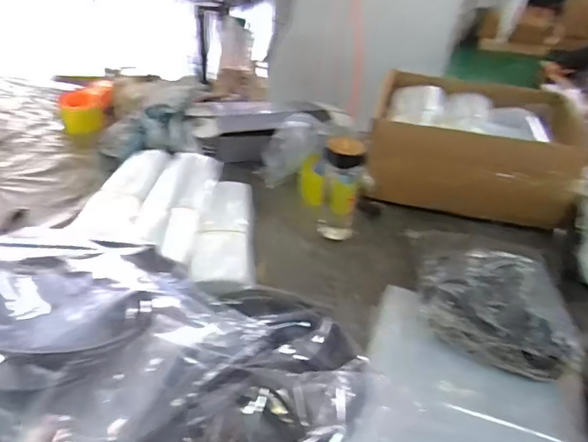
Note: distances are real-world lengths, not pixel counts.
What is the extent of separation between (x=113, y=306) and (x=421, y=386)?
1.456 feet

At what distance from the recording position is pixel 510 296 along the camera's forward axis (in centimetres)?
66.4

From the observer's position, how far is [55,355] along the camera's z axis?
47.2 centimetres

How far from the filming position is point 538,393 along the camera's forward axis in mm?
597

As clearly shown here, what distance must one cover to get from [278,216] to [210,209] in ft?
0.699

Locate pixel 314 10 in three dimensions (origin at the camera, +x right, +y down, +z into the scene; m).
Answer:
(0.068, -0.683, 1.570)

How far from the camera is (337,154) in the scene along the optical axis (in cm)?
78.3

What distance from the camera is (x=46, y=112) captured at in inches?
49.01

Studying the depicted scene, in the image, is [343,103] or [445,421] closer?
[445,421]

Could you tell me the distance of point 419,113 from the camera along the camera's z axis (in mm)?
1061

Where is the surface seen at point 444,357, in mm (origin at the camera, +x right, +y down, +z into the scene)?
(212, 192, 683)

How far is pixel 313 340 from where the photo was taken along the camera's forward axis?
0.649 meters

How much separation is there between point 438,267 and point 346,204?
184 millimetres

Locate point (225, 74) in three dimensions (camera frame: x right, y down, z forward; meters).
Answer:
(-0.288, -0.619, 2.043)

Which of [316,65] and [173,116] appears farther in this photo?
[316,65]

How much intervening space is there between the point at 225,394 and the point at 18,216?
1.843 feet

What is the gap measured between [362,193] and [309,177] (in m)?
0.115

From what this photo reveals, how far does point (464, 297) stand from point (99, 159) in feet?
2.587

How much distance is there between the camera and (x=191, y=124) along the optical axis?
1.100 metres

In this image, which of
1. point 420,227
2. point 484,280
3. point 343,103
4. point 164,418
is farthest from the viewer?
point 343,103

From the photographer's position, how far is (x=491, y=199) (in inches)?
48.63

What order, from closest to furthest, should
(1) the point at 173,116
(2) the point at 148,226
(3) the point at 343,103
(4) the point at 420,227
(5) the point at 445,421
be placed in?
(5) the point at 445,421
(2) the point at 148,226
(4) the point at 420,227
(1) the point at 173,116
(3) the point at 343,103
